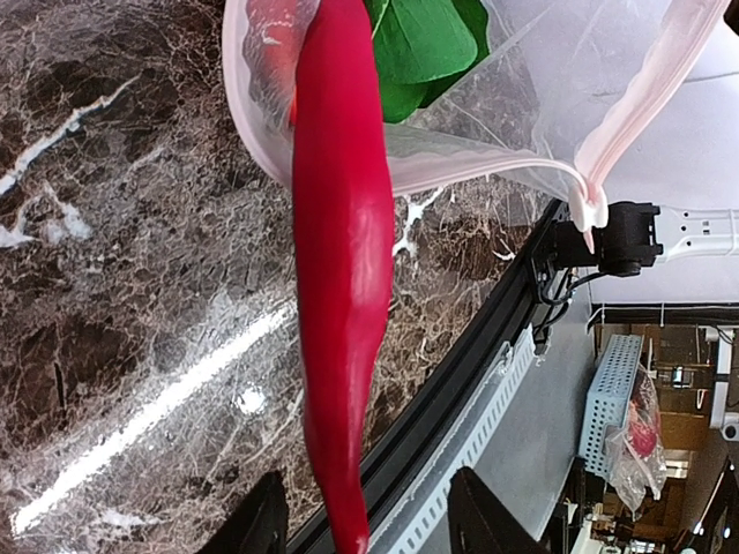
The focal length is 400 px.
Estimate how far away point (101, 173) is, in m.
0.130
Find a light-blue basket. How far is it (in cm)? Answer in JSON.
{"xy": [609, 392], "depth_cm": 59.5}
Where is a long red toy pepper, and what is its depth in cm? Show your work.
Location: (342, 187)
Edges: (298, 278), (391, 275)
Size in pixels = √((391 - 298)² + (278 - 275)²) = 93 px
Physical size ≈ 1.9 cm
Depth = focal length × physical size / size in pixels = 400 × 1.9 / 93 = 8.2 cm
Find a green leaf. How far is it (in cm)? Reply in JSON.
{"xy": [424, 43], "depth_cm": 14.8}
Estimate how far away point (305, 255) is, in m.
0.080
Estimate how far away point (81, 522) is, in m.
0.113
